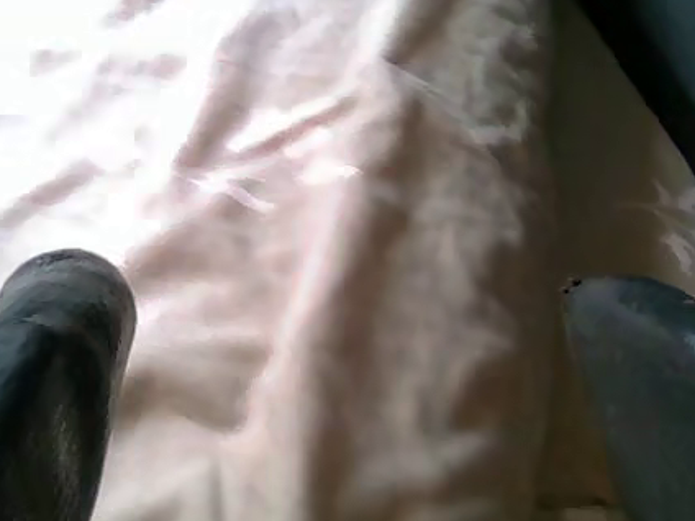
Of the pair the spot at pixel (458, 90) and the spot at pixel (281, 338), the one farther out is the spot at pixel (458, 90).
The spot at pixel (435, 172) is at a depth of 10.1 inches.
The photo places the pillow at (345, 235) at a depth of 9.2 inches.
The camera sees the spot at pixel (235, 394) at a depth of 7.9 inches.
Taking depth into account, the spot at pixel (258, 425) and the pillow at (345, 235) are 3.0 inches apart.
